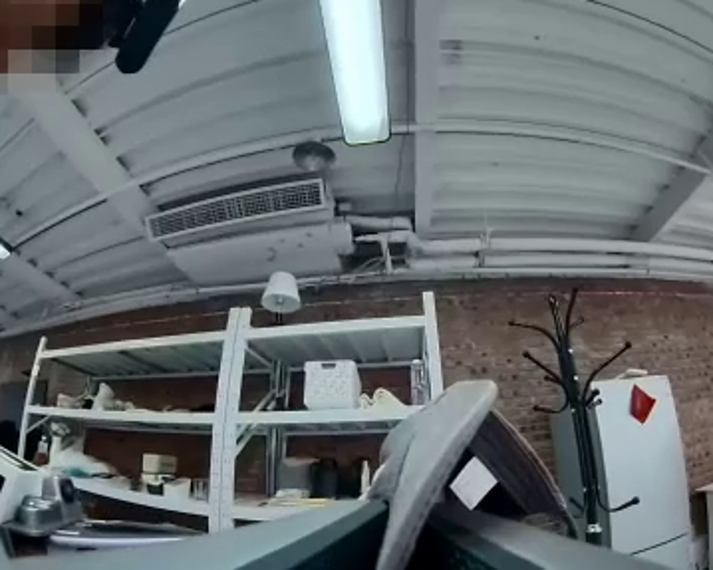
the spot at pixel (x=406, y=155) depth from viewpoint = 1.81 meters
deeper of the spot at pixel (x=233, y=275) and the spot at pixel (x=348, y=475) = the spot at pixel (x=233, y=275)
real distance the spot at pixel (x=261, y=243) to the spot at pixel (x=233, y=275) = 0.47 meters
